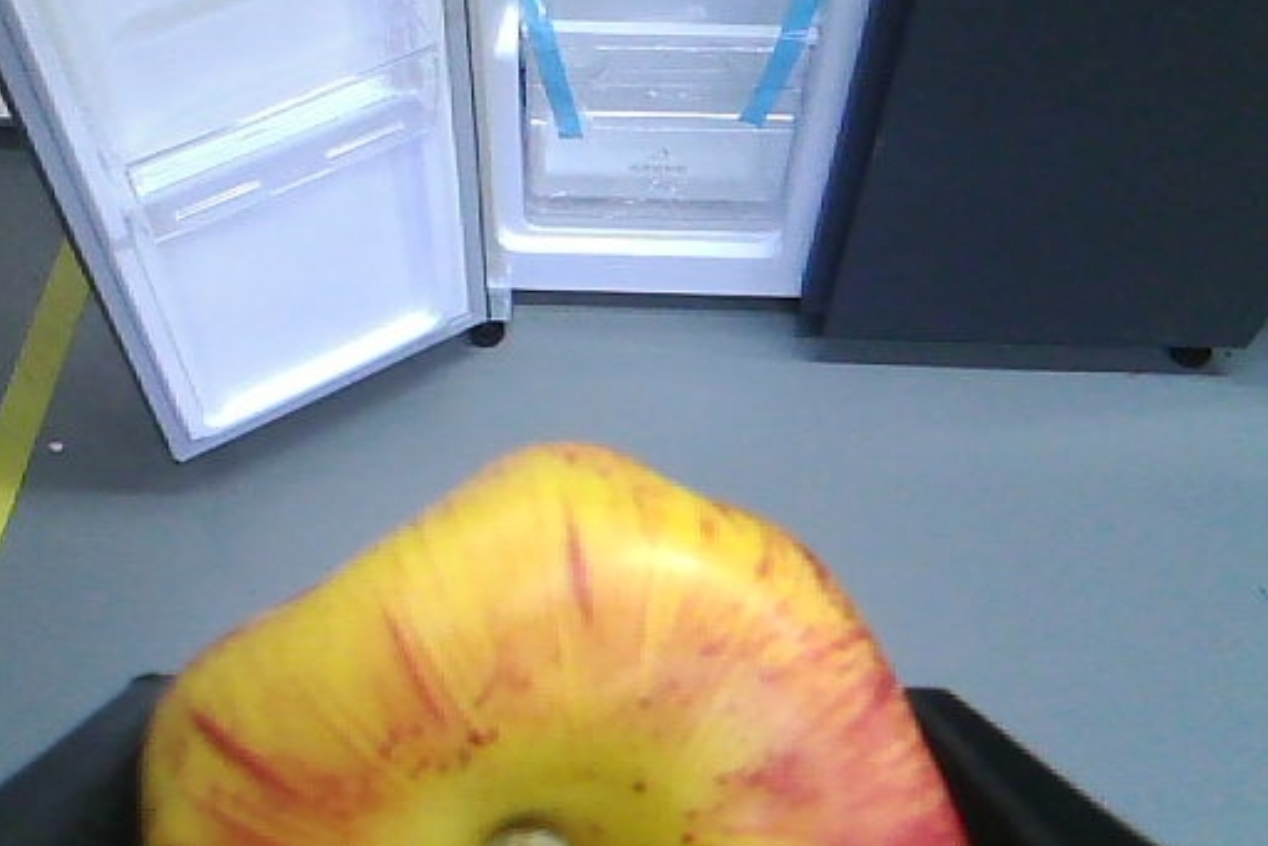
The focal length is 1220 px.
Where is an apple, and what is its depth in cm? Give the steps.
Position in the image: (562, 807)
Edges: (142, 771), (936, 771)
Size in the image = 936 - 142 = 794 px
Physical size: about 6.3 cm
Distance = focal length * physical size / size in the image = 1220 * 6.3 / 794 = 9.7 cm
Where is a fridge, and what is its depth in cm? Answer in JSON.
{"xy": [323, 130], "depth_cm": 102.3}
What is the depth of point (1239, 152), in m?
1.133
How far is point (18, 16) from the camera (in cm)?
82.8
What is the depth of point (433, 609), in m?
0.094
